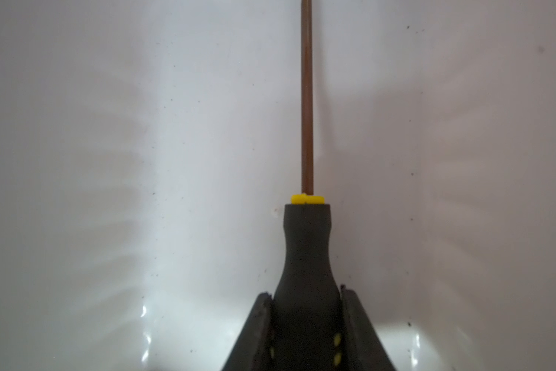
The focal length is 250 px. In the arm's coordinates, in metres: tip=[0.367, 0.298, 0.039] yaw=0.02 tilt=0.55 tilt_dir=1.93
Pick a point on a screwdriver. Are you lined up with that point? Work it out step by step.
Screwdriver: at (306, 349)
Going straight down, the gripper lands at: (302, 312)
Error right in the picture: about 0.005 m
Error up in the picture: about -0.001 m
Picture right, in the arm's axes = (cos(yaw), sin(yaw)) = (cos(0.02), sin(0.02)) = (1.000, 0.020)
Picture up, in the arm's axes = (-sin(yaw), cos(yaw)) = (-0.020, 1.000)
Move = error right * picture right + error up * picture up = 0.005 * (1.000, 0.020) + (-0.001) * (-0.020, 1.000) = (0.005, -0.001) m
Goal = tip + move = (0.367, 0.298) + (0.005, -0.001) = (0.372, 0.297) m
Distance to move = sqrt(0.005^2 + (-0.001)^2) = 0.005 m
Lined up (within 0.02 m)? 0.005 < 0.02, so yes
